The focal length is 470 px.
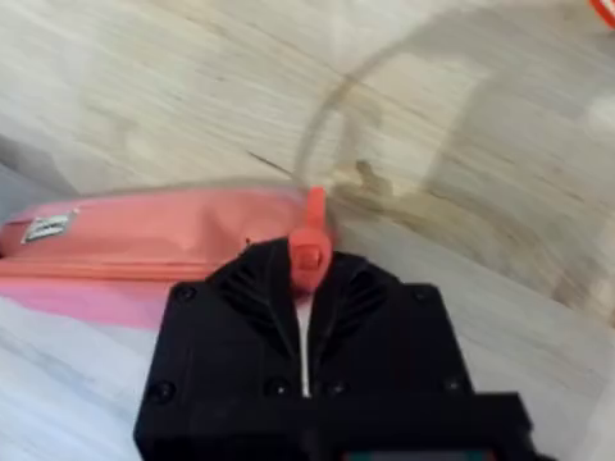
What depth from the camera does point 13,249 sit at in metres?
0.28

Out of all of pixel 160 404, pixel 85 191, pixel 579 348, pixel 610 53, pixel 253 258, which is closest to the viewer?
pixel 160 404

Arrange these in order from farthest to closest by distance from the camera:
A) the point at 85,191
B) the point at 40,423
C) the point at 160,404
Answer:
the point at 40,423 → the point at 85,191 → the point at 160,404

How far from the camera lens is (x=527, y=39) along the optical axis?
9.46 inches

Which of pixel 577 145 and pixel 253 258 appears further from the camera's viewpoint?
pixel 577 145

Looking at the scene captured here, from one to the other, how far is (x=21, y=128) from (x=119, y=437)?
0.26 meters

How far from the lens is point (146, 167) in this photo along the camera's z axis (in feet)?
1.03

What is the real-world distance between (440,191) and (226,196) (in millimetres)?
122

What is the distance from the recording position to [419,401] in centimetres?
11.0

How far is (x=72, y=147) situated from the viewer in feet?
1.06

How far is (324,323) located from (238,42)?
0.19 metres

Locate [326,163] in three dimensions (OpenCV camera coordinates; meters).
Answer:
(0.011, -0.041, 0.283)

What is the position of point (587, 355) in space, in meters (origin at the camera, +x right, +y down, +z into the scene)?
(0.164, 0.073, 0.277)

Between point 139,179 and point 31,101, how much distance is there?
94 millimetres

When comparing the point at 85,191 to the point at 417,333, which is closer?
the point at 417,333

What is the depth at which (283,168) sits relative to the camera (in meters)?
0.29

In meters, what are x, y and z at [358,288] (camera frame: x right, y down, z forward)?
(0.019, 0.022, 0.174)

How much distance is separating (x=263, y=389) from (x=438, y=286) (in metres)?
0.18

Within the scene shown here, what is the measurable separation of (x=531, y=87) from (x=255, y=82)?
0.501 feet

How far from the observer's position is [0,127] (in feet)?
1.09

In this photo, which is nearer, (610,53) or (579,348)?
(610,53)

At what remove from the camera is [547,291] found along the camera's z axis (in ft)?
0.89

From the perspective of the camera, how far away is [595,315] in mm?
270
